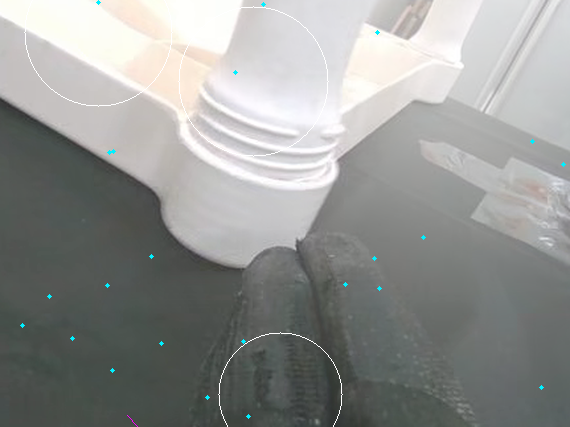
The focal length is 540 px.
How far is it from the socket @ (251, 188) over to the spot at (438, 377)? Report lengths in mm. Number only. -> 112
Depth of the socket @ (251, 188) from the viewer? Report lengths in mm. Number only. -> 168
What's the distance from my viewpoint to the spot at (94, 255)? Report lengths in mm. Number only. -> 170
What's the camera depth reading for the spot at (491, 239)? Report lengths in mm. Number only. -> 301
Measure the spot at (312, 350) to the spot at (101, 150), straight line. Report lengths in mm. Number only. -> 171
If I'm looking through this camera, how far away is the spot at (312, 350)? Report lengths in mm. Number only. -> 65
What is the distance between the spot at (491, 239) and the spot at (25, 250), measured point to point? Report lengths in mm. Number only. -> 238
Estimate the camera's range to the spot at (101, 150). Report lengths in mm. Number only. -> 211
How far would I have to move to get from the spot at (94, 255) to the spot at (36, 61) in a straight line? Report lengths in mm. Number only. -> 84
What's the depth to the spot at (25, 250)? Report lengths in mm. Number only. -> 163
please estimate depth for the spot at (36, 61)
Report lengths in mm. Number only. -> 198
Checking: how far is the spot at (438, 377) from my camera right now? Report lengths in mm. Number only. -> 63
